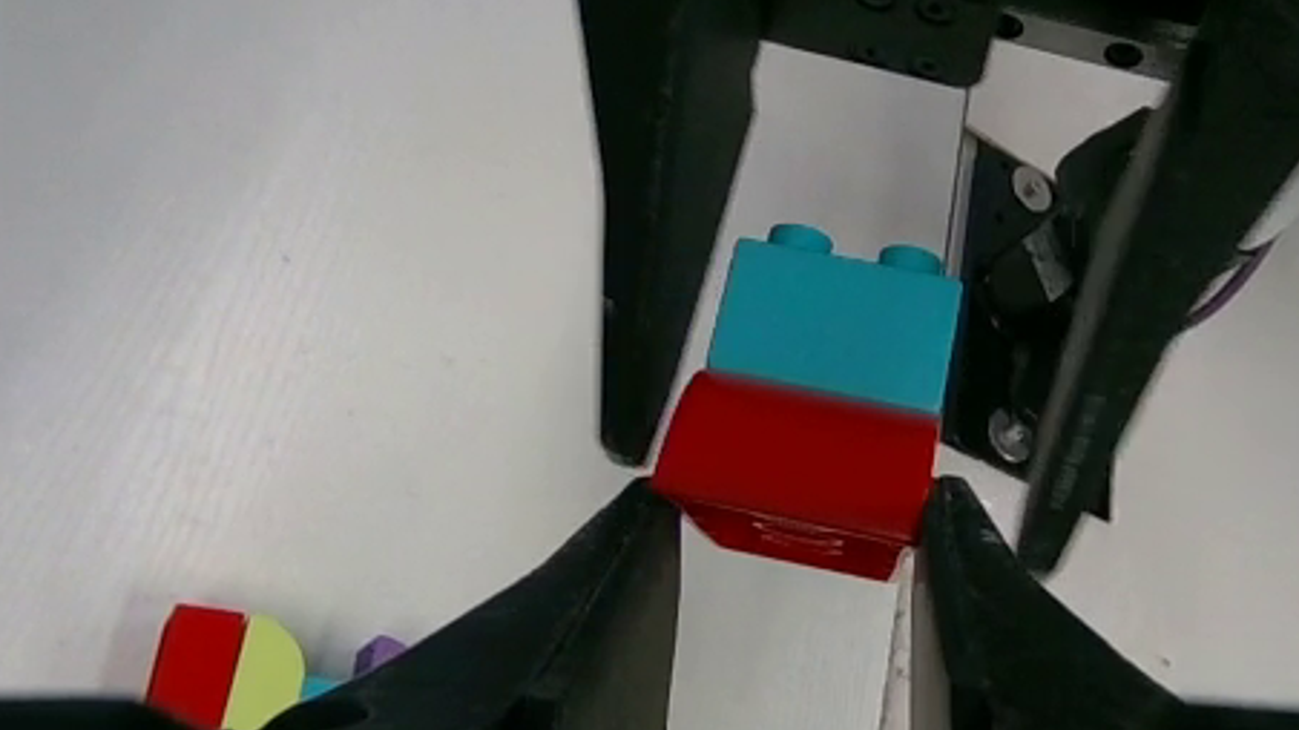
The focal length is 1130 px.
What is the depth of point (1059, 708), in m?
0.076
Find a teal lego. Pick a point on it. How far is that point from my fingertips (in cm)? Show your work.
Where the fingertips would meet: pixel (777, 507), depth ≈ 14.9 cm
Teal lego: pixel (814, 320), depth ≈ 14.7 cm
Forward = object depth - fingertip depth = 14.7 - 14.9 = -0.2 cm
Right of the fingertips ≈ 0.5 cm
Down from the fingertips ≈ -2.5 cm
Straight-line distance = √(forward² + right² + down²) = √((-0.2)² + 0.5² + (-2.5)²) = 2.6 cm
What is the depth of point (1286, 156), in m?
0.127
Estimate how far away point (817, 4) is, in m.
0.175
